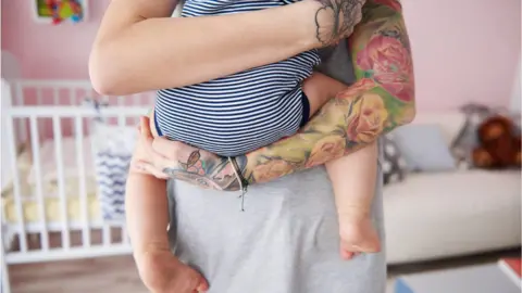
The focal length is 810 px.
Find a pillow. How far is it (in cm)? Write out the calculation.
Pixel: (423, 148)
Endpoints: (396, 129), (454, 168)
Apparent size = sqrt((454 - 396)^2 + (168 - 129)^2) = 70 px
Actual size ≈ 28.0 cm
Distance from the camera = focal length * actual size / apparent size = 810 * 28.0 / 70 = 324.0 cm
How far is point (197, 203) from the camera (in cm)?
118.8
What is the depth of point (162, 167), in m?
1.150
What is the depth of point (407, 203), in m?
2.833
